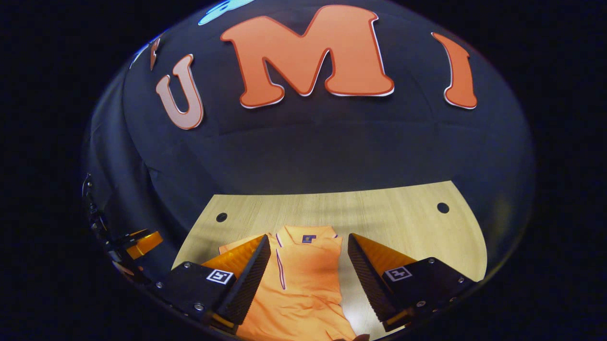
How far from the wooden table @ (399, 218) is the orange polo shirt @ (303, 285) in millimetres? Roughly is fine. Number only.
359

From where this photo was taken, how far away is the wooden table @ (399, 218) in millimetres? Roughly is fine. Number only.
396

What's the camera's distance to the orange polo shirt @ (303, 285) in millimetres? Roughly is fine. Number only.
279

What's the z-distance of pixel (261, 182) from the camera in millimetres? Roughly is fine. Number only.
576

depth from camera for pixel (358, 280)
(in millimetres) Roughly is fine. Number only.
265

distance from camera to pixel (337, 212) in millimetres? Roughly is fine. Number only.
486

